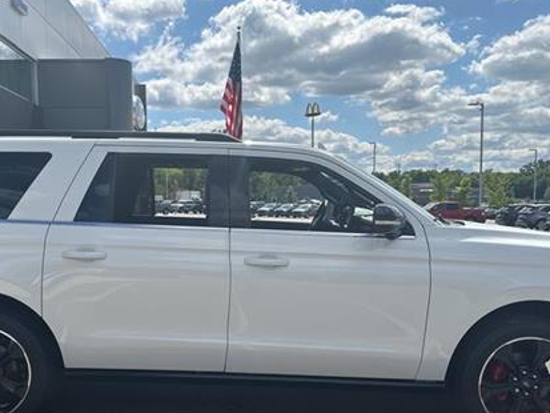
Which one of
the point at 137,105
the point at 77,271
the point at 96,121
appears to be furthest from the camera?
the point at 137,105

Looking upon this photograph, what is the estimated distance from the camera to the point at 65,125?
2423 cm

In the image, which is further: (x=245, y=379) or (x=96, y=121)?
(x=96, y=121)

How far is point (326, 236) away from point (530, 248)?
1.30 meters

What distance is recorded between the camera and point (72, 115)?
24.1 metres

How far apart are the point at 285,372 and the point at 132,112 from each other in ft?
76.2

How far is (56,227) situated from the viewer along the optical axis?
4117 millimetres

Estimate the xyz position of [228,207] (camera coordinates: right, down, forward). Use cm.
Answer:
(-31, 1, 424)

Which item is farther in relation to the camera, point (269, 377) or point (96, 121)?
point (96, 121)

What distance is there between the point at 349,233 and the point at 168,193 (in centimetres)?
128

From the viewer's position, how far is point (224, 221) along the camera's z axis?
4197 mm

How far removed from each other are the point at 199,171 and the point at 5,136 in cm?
141

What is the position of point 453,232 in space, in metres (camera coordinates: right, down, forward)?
(1.15, 0.17, 4.23)

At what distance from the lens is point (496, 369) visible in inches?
164

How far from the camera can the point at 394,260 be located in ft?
13.6

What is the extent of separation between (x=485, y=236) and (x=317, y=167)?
3.90ft

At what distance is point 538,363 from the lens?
4.16 m

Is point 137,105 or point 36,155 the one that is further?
point 137,105

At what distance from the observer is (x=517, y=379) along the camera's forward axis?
417cm

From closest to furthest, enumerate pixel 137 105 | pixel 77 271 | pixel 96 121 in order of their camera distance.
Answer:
1. pixel 77 271
2. pixel 96 121
3. pixel 137 105

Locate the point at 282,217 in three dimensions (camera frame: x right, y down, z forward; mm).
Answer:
(51, 79, 4364)

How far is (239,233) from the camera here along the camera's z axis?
13.6 feet

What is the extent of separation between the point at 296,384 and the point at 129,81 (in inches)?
877
